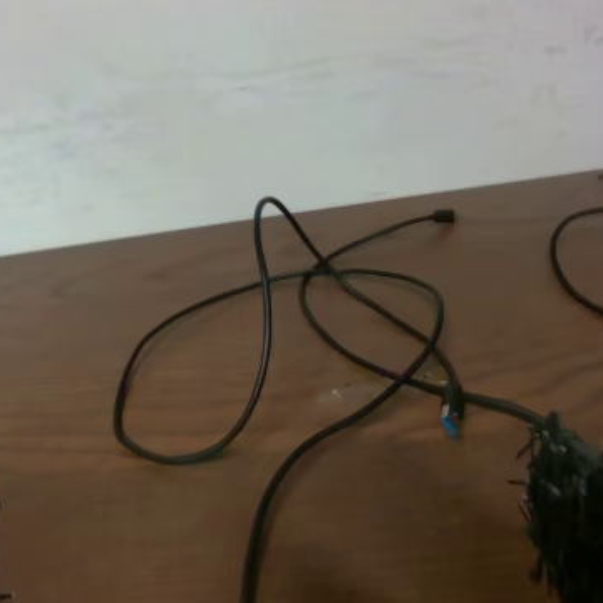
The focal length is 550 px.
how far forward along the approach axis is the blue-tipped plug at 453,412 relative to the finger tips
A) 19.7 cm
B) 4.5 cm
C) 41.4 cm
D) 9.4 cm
A) 19.7 cm
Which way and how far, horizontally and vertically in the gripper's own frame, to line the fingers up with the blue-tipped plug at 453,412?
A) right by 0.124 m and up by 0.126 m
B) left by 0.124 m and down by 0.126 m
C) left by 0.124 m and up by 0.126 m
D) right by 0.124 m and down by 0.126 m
D) right by 0.124 m and down by 0.126 m
